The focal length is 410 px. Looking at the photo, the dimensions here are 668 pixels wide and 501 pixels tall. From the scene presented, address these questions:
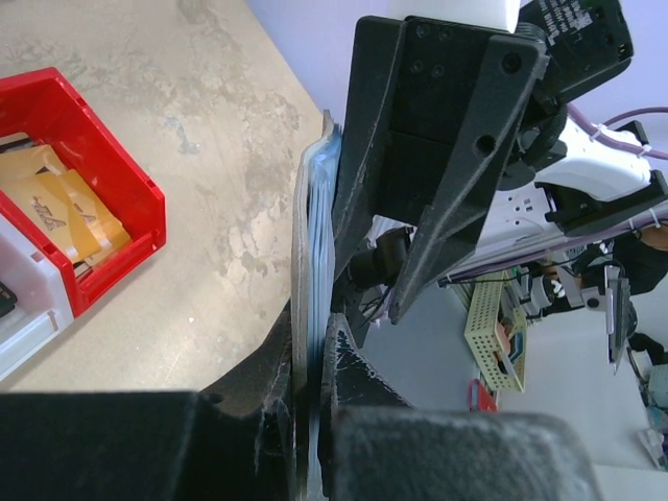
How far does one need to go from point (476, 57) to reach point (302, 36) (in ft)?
2.36

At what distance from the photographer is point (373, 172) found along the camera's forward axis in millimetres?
187

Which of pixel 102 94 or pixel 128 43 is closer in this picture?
pixel 102 94

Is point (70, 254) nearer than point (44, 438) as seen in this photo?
No

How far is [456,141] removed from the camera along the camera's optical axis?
168 mm

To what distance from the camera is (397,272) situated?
633 mm

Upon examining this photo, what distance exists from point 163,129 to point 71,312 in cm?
27.3

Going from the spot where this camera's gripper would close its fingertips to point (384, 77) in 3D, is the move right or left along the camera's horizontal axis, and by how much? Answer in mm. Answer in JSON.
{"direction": "right", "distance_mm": 28}

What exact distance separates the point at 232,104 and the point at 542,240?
686 mm

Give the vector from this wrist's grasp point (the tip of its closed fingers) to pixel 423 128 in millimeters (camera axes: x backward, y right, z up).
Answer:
(-39, 47, 83)

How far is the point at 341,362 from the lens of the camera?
3.77 inches

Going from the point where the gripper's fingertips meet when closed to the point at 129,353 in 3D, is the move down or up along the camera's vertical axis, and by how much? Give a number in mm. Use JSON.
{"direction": "down", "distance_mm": 74}

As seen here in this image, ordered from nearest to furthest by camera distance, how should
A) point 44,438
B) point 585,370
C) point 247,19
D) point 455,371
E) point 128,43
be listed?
point 44,438 < point 128,43 < point 247,19 < point 455,371 < point 585,370

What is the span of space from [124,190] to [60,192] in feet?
0.18

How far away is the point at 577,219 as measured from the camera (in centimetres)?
49.0

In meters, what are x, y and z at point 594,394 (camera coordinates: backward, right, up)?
(-2.753, 1.750, -0.960)

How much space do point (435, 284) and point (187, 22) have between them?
74.4cm

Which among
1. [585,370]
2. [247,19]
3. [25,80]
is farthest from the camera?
[585,370]

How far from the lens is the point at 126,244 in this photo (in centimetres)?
41.8

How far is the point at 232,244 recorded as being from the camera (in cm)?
54.5

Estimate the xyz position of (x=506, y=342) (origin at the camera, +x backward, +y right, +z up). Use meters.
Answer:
(-1.047, 0.434, -0.230)

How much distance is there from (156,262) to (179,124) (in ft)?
0.66

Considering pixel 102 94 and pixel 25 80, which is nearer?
pixel 25 80

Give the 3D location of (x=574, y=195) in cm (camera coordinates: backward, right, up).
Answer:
(-48.2, 28.2, 7.0)

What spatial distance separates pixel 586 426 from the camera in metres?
2.61

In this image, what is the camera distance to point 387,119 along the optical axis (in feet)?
0.61

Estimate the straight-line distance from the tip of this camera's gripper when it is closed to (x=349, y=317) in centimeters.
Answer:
53.9
